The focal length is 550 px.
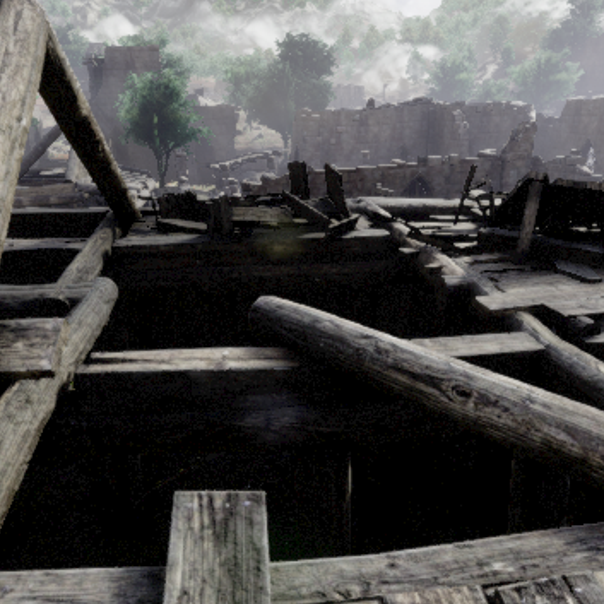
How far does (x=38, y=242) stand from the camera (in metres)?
8.35

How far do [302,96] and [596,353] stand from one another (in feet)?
177

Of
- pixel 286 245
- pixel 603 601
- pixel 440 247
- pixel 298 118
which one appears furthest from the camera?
pixel 298 118

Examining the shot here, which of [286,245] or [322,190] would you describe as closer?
[286,245]

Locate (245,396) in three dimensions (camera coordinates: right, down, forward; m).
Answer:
(-0.51, 0.83, 4.79)

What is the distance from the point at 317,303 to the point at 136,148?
1468 inches

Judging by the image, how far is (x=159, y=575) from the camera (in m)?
2.66

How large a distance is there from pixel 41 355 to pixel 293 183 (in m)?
8.21

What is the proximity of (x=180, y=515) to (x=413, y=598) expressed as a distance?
3.88ft

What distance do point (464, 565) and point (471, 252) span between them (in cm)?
556

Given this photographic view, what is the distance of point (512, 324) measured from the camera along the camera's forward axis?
18.7 feet

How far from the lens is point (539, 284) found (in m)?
6.38

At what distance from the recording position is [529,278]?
21.7 feet

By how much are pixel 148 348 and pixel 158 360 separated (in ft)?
24.0

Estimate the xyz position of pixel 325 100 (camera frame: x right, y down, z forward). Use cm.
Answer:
(234, -2082, 5716)

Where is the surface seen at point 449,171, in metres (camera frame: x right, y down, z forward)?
(6.24, -5.56, 23.89)

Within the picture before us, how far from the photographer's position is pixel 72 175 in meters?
22.8

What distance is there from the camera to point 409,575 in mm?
2739

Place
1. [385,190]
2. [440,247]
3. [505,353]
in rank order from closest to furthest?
1. [505,353]
2. [440,247]
3. [385,190]

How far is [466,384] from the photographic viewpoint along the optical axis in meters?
3.79

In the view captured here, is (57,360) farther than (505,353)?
No

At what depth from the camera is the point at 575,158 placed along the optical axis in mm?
28310

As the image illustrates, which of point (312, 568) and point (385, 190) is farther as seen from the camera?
point (385, 190)
